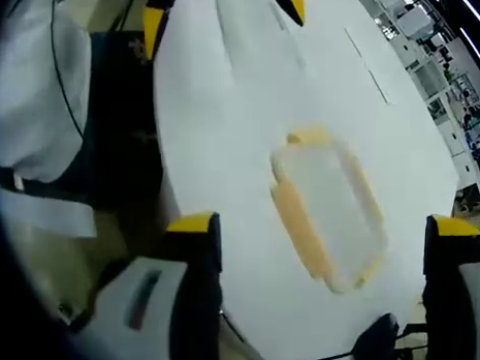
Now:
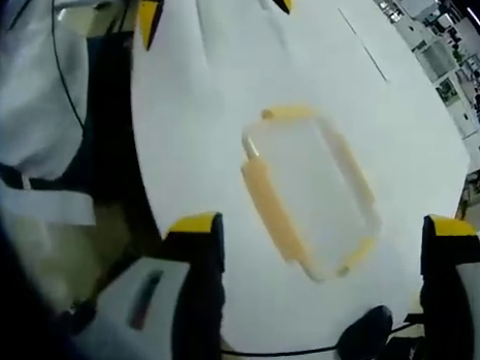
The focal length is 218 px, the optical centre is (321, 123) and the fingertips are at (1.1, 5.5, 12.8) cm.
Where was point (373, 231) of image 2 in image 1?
[381, 248]
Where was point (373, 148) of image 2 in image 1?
[379, 170]
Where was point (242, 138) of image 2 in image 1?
[270, 161]
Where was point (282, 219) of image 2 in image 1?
[310, 239]
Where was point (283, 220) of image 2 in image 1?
[310, 241]
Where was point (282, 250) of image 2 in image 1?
[309, 267]
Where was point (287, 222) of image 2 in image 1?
[314, 243]
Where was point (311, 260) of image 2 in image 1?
[332, 274]
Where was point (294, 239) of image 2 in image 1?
[319, 257]
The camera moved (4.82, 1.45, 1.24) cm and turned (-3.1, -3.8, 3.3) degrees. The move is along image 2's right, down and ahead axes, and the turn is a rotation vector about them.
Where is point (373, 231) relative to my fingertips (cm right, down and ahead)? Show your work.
Match in image 1: (381, 248)
Lens distortion: too large to triangulate
Depth by eye ~ 28.3 cm
Right of the camera ~ 7.6 cm
Down from the camera ~ 15.6 cm
Offset = (right, down, depth) - fingertips = (7.6, 15.6, 28.3) - (1.1, 5.5, 12.8) = (6.5, 10.1, 15.5) cm
Is that point where the fingertips would close? no
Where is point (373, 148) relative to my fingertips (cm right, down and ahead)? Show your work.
Match in image 1: (379, 170)
Lens distortion: too large to triangulate
Depth by eye ~ 37.9 cm
Right of the camera ~ 9.3 cm
Down from the camera ~ 4.4 cm
Offset = (right, down, depth) - fingertips = (9.3, 4.4, 37.9) - (1.1, 5.5, 12.8) = (8.2, -1.1, 25.1) cm
Is that point where the fingertips would close? no
